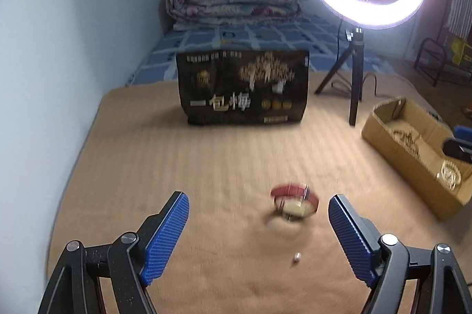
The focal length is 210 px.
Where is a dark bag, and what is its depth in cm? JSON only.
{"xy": [224, 86], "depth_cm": 36.4}
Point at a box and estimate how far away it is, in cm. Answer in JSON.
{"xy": [399, 114], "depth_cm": 43.1}
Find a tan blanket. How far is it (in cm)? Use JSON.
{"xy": [231, 292], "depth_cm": 20.0}
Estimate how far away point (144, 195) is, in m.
0.285
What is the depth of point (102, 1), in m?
0.365
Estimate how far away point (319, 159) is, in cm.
34.9
